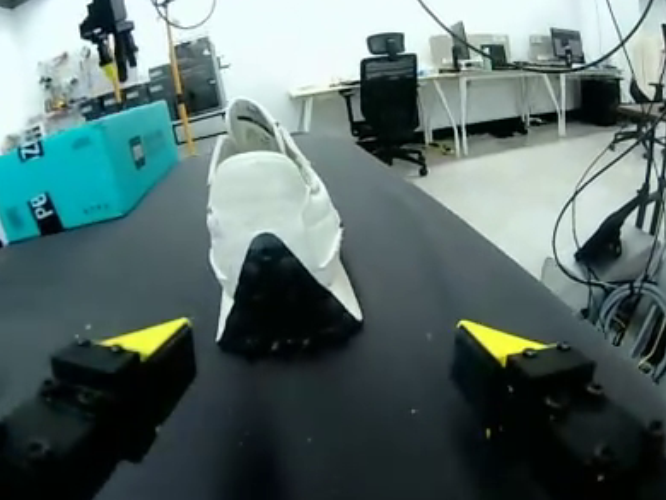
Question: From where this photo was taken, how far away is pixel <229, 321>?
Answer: 20.3cm

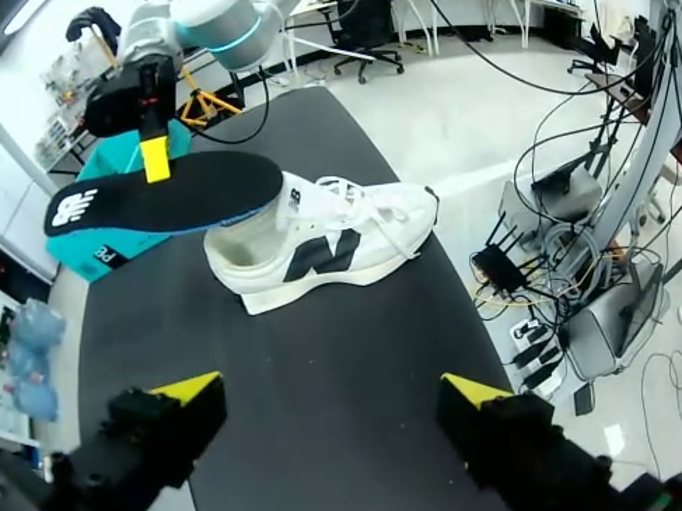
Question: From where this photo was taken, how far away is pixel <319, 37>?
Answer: 258.0cm

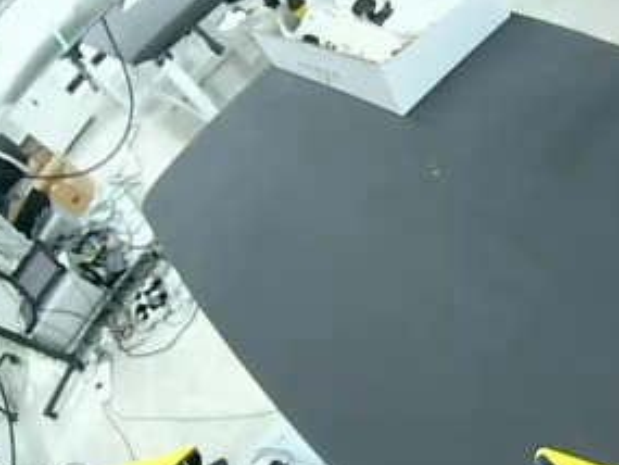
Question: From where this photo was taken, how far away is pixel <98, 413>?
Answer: 178.9cm

